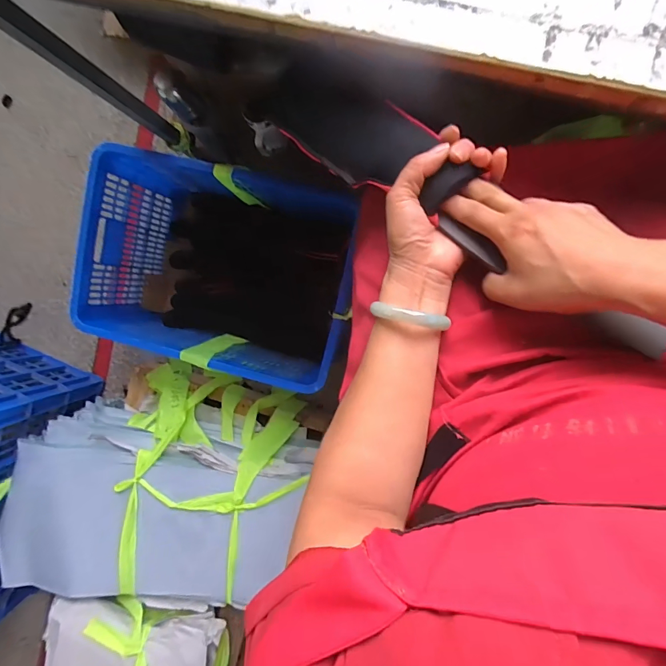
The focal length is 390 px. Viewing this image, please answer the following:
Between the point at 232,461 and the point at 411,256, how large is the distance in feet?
2.48

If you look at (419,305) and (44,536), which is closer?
(419,305)

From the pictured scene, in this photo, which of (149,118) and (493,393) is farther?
(149,118)

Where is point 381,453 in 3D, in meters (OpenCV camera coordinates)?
(0.039, 0.097, 0.308)

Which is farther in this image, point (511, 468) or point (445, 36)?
point (445, 36)

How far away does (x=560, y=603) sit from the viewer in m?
0.15

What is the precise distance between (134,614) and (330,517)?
0.97m

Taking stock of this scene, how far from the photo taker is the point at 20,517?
0.96 m

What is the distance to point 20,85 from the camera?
112.4 cm

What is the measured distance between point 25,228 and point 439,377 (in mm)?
1332

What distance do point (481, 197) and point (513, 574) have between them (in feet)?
0.88

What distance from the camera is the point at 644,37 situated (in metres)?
0.29

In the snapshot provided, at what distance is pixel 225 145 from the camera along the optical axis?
0.85 metres

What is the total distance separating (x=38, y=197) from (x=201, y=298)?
59.1cm

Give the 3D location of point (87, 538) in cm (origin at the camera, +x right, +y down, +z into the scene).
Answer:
(-68.0, 57.1, 106.8)

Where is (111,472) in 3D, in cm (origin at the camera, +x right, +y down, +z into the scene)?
(-63.3, 39.9, 109.9)

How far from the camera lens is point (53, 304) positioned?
3.908ft

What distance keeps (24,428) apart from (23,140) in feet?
2.80

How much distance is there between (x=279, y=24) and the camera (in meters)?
0.33

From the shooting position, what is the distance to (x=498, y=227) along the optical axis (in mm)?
299

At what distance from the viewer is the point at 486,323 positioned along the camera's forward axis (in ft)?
1.14

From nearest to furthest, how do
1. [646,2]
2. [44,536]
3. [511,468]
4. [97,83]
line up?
[511,468]
[646,2]
[97,83]
[44,536]

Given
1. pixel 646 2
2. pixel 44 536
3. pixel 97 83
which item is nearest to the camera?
pixel 646 2
